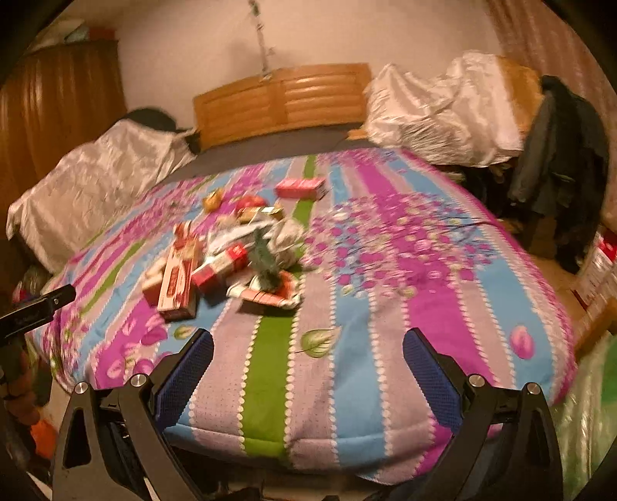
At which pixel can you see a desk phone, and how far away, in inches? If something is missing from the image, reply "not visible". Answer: not visible
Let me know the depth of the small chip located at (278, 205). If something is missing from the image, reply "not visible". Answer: not visible
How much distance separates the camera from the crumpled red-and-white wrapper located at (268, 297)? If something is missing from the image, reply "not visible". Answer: 11 in.
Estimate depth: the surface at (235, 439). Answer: 7 in.
